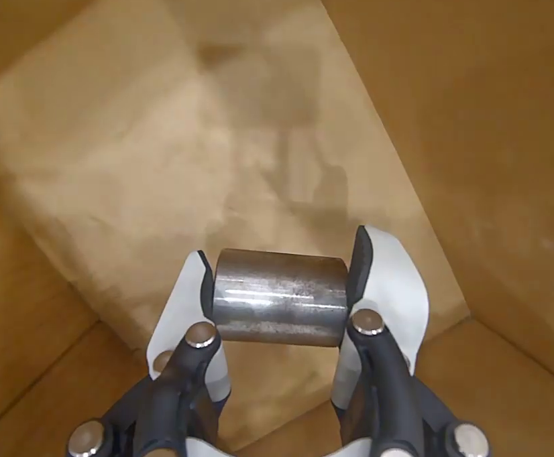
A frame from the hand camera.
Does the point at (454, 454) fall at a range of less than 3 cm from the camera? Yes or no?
No.

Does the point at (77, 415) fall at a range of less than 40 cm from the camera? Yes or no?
Yes.

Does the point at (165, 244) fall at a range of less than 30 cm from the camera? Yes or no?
Yes.

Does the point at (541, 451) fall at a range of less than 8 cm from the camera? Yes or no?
No.

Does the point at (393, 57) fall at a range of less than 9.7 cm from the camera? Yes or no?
No.

